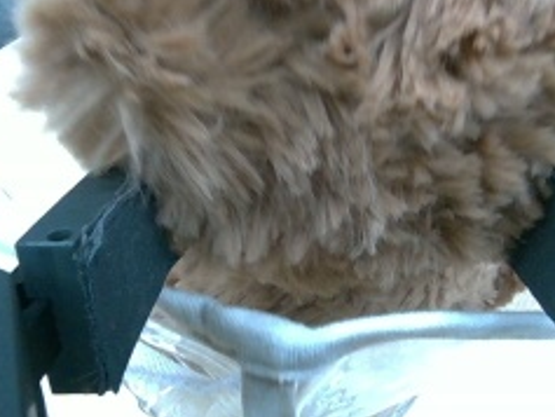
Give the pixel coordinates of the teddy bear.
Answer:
(343, 92)

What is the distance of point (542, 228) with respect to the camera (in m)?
0.09

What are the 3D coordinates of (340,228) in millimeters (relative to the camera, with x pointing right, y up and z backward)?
(12, -4, -94)

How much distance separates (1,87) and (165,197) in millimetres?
408

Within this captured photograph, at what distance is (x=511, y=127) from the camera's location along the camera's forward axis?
8.6 cm

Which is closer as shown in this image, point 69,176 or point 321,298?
point 321,298

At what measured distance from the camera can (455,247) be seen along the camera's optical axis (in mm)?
98

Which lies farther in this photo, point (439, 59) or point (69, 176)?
point (69, 176)

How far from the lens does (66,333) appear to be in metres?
0.08

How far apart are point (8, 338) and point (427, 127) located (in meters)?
0.07

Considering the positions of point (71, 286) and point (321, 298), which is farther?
point (321, 298)

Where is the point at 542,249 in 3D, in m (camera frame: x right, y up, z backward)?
(0.050, -0.008, -0.093)

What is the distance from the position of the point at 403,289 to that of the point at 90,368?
0.196ft

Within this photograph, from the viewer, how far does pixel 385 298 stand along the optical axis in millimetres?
104

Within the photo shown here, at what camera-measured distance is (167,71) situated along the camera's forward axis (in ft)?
0.27

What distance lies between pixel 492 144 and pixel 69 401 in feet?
0.91

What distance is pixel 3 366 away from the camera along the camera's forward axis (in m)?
0.06

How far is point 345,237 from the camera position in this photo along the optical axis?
95 mm
